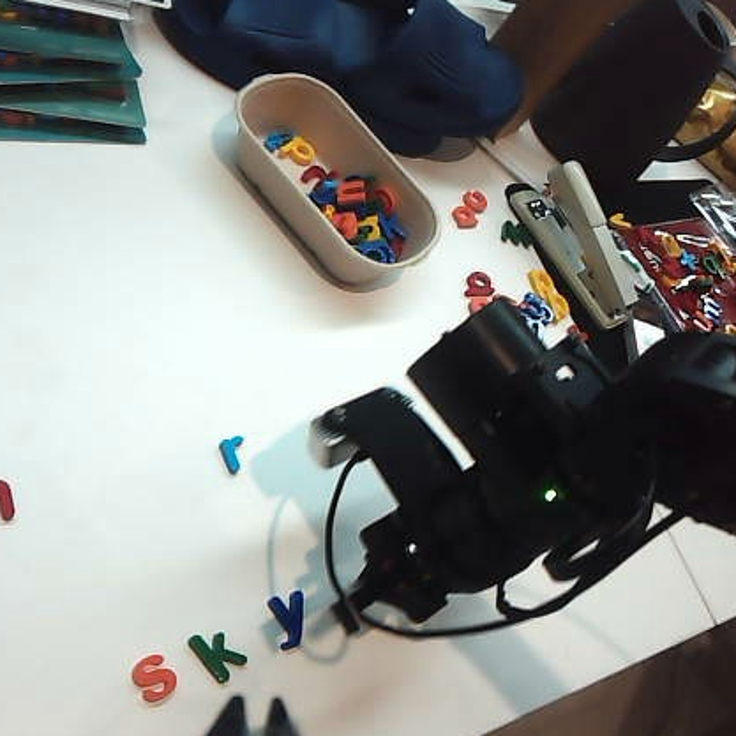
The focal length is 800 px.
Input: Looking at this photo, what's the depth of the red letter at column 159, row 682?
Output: About 43.9 cm from the camera.
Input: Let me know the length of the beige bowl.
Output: Looks like 18.7 cm.
